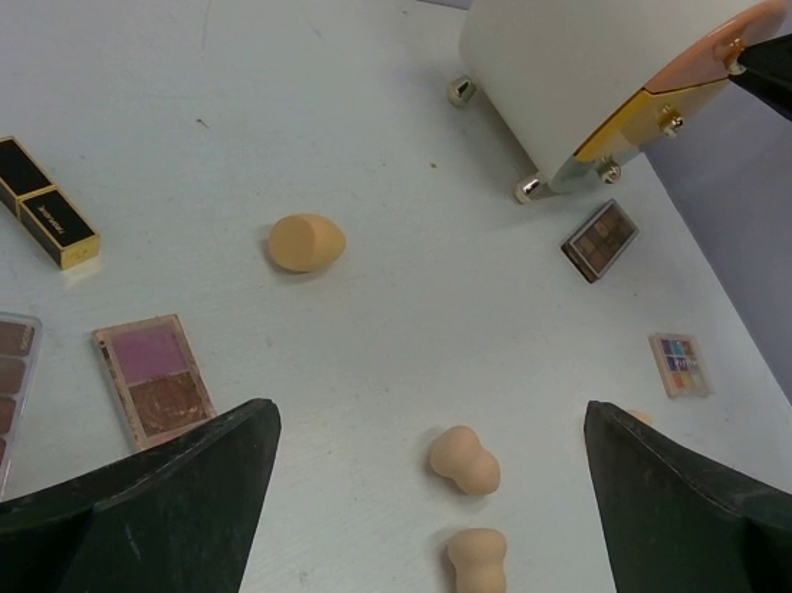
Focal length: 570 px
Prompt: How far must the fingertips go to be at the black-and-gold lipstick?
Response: approx. 28.8 cm

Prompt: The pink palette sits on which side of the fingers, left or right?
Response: left

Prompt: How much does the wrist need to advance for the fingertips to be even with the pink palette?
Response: approx. 11.1 cm

